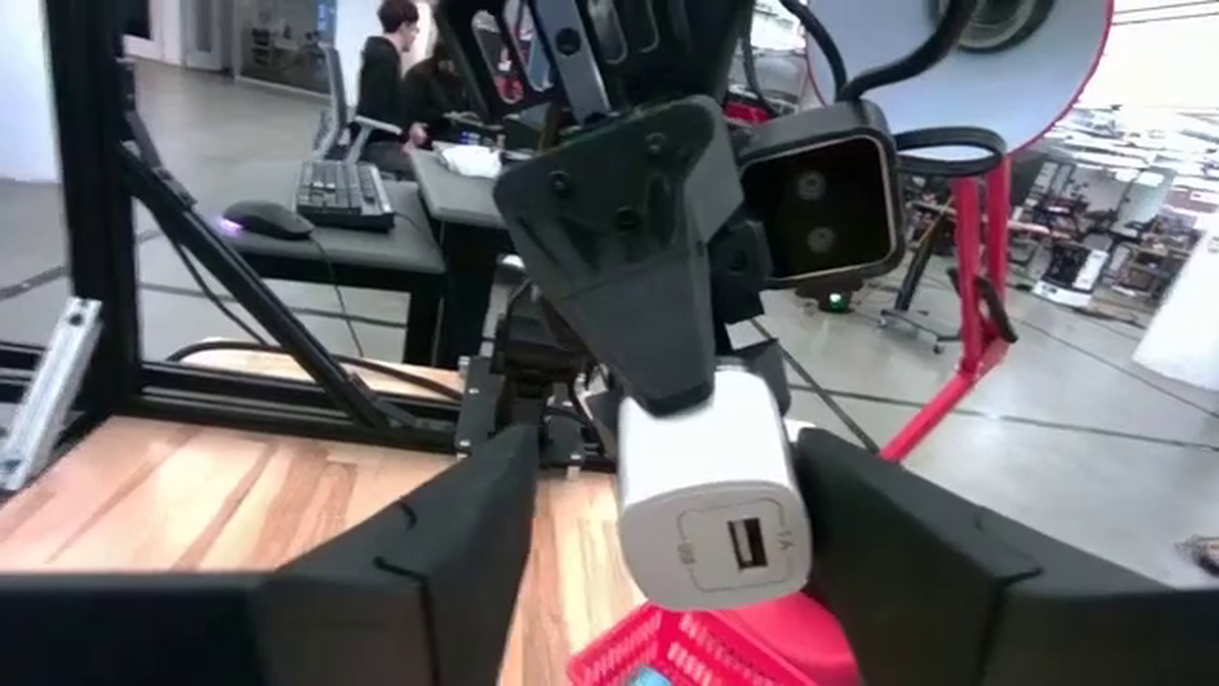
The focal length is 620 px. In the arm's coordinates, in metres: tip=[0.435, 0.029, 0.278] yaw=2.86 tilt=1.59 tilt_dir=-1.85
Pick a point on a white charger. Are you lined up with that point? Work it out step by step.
White charger: at (705, 484)
Going straight down, the gripper lands at: (669, 451)
Error right in the picture ≈ 0.003 m
Error up in the picture ≈ -0.015 m
Picture right, in the arm's axes = (cos(yaw), sin(yaw)) = (cos(2.86), sin(2.86)) = (-0.961, 0.278)
Picture up, in the arm's axes = (-sin(yaw), cos(yaw)) = (-0.278, -0.961)
Move = error right * picture right + error up * picture up = 0.003 * (-0.961, 0.278) + (-0.015) * (-0.278, -0.961) = (0.001, 0.015) m
Goal = tip + move = (0.435, 0.029) + (0.001, 0.015) = (0.436, 0.044) m
Distance to move = sqrt(0.001^2 + 0.015^2) = 0.015 m
Lined up (within 0.02 m)? 0.015 < 0.02, so yes
